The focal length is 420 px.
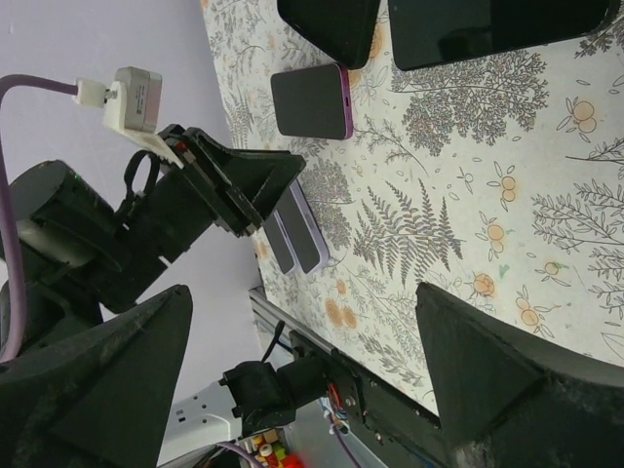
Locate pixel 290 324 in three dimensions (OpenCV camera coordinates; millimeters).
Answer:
(-37, 152, 710)

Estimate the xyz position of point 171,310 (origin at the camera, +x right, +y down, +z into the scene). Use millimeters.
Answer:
(-42, 23, 124)

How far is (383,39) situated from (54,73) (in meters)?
0.595

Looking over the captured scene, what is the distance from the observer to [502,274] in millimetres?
292

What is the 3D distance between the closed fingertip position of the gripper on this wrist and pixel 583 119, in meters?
0.178

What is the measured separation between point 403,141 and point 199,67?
1.867ft

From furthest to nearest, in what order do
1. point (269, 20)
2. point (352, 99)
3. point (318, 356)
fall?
point (318, 356), point (269, 20), point (352, 99)

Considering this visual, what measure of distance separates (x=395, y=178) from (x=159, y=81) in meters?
0.202

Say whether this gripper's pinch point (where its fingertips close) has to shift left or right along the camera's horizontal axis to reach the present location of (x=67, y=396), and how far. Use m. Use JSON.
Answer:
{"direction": "left", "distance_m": 0.039}

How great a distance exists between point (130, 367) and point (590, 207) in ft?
0.778

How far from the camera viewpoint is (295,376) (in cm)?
58.2

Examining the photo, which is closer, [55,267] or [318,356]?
[55,267]

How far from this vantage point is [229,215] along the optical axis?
0.346m

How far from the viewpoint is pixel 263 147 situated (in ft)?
1.974

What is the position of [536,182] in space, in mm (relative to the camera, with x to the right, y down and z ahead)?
(133, -30, 251)

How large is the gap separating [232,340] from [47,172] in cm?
66.5

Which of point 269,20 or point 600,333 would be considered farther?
point 269,20

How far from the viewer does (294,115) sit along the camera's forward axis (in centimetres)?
47.6

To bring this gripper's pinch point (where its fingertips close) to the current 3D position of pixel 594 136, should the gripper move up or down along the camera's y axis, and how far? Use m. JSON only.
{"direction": "up", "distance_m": 0.070}

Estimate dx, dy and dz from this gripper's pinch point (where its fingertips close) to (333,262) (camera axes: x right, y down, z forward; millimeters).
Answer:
(29, 15, 361)

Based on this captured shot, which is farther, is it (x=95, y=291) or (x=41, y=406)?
(x=95, y=291)

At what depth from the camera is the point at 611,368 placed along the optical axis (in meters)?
0.074

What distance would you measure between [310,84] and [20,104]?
51.6 cm

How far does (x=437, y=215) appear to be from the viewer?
33.3 cm

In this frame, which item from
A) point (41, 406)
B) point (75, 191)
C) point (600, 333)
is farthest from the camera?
point (75, 191)

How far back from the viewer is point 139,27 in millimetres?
723

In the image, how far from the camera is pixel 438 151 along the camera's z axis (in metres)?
0.313
